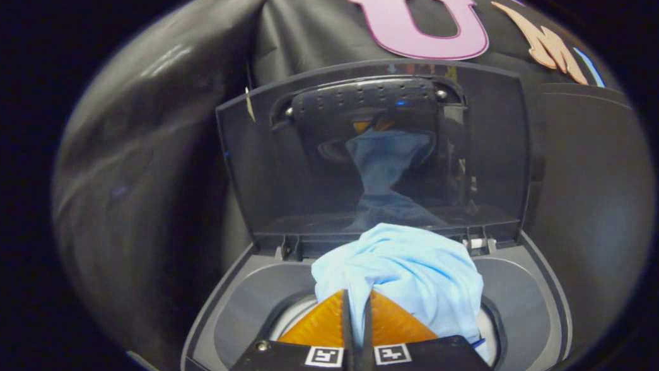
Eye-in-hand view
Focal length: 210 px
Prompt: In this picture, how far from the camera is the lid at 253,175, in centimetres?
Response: Approx. 25.0 cm.

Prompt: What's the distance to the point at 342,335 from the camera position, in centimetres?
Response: Approx. 7.2 cm.

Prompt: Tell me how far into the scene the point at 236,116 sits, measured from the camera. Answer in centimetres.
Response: Approx. 22.3 cm.

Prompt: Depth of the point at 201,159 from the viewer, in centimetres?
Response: Approx. 29.4 cm.

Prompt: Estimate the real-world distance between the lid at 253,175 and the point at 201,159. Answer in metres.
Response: Approx. 0.132 m.

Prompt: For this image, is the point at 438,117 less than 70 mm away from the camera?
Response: No.

